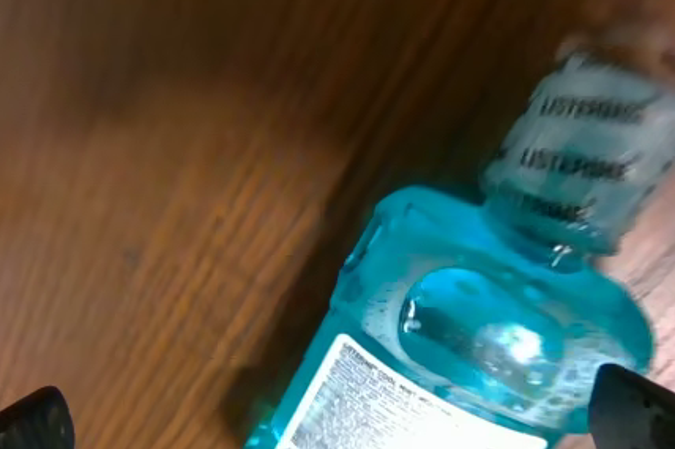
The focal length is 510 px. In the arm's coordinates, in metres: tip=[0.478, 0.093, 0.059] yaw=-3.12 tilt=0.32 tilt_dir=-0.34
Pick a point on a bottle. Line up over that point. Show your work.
Bottle: at (477, 322)
Going straight down, the gripper lands at: (360, 331)
Offset right in the picture ~ 0.027 m
Offset up in the picture ~ 0.007 m
Picture right, in the arm's axes = (cos(yaw), sin(yaw)) = (cos(-3.12), sin(-3.12)) = (-1.000, -0.022)
Picture up, in the arm's axes = (-sin(yaw), cos(yaw)) = (0.022, -1.000)
Move = offset right * picture right + offset up * picture up = 0.027 * (-1.000, -0.022) + 0.007 * (0.022, -1.000) = (-0.027, -0.008) m
New position = tip + move = (0.478, 0.093) + (-0.027, -0.008) = (0.451, 0.085) m
Length of the move = sqrt((-0.027)**2 + (-0.008)**2) = 0.028 m
Already lined up (within 0.02 m)? 0.028 >= 0.02, so no
